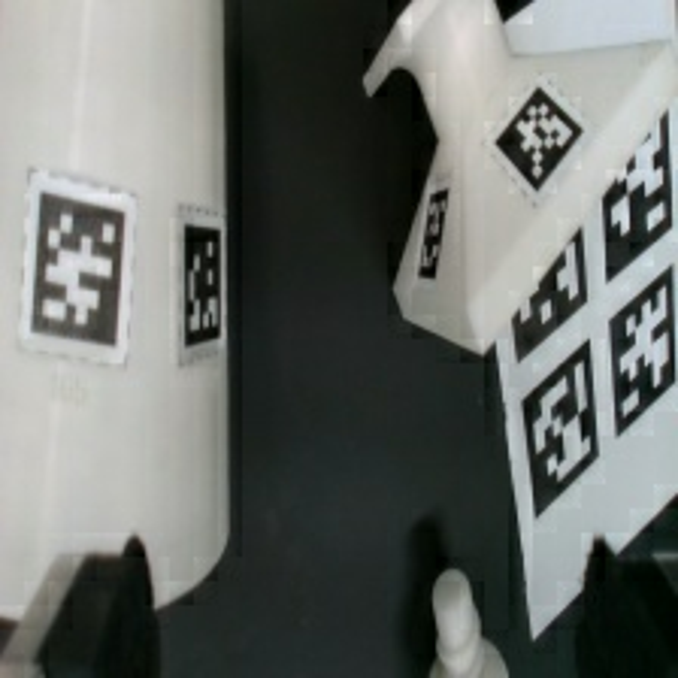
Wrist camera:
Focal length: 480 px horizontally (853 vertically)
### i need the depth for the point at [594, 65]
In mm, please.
About 166 millimetres from the camera.

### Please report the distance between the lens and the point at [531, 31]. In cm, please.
The point at [531, 31] sits about 23.3 centimetres away.

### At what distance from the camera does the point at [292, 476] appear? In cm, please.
Estimated at 23.4 centimetres.

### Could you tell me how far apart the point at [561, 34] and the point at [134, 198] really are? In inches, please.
About 8.2 inches apart.

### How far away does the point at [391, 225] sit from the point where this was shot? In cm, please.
Somewhere near 22.8 centimetres.

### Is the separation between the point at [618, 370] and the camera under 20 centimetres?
no

